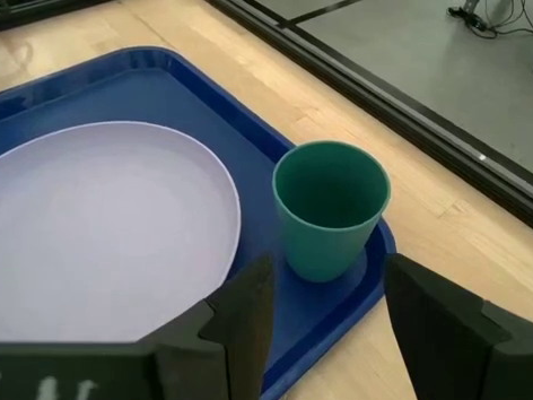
I need the approach-axis distance from the fingertips to the tray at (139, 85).
=> Around 39.0 centimeters
whats the distance to the cup from the gripper fingers
=> Around 18.0 centimeters
how far left-right is the tray relative to the hand
=> 20.8 centimeters to the left
Lateral offset direction of the plate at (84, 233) relative to the TCP: left or right?
=> Left
Where is the tray vertically relative to where my hand is pointing, in the wrist camera image?
=> 3.7 centimeters up
